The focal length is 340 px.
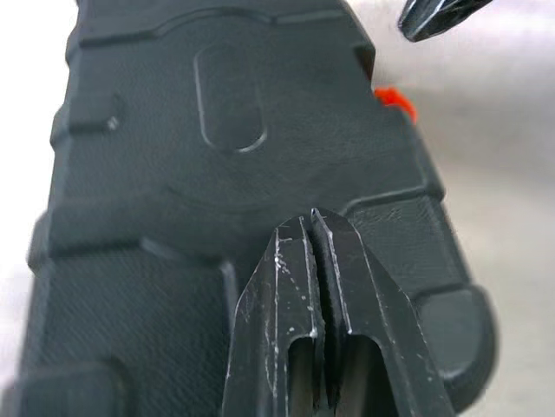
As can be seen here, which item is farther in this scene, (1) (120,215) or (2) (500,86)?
(2) (500,86)

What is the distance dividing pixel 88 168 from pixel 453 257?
120 millimetres

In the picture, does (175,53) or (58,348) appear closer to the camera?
(58,348)

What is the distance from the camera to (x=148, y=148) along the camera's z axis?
0.386 feet

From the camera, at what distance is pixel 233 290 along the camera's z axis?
0.091 meters

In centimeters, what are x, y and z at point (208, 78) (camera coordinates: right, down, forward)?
(-2.8, -5.2, 13.6)

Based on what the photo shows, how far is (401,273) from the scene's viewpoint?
0.328ft

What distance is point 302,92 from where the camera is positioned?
132 mm

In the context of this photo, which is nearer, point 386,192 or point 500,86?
point 386,192

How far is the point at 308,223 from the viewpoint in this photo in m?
0.092

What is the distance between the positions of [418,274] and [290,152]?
5.7cm

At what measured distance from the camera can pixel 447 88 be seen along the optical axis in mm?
217

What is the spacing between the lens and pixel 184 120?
125 millimetres

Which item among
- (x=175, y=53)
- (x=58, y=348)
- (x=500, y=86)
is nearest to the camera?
(x=58, y=348)

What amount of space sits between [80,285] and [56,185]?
4.1cm

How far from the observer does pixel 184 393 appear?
0.262ft

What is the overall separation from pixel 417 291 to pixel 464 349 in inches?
0.72

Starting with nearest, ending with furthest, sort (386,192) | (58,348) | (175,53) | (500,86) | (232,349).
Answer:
(232,349)
(58,348)
(386,192)
(175,53)
(500,86)

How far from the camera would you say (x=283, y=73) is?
0.137 meters

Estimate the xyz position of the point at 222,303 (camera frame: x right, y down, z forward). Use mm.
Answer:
(-15, 25, 89)

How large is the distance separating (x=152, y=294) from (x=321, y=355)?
0.170 ft

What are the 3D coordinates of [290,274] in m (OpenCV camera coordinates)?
(0.002, 0.012, 0.064)

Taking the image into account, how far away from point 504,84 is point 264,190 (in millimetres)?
202
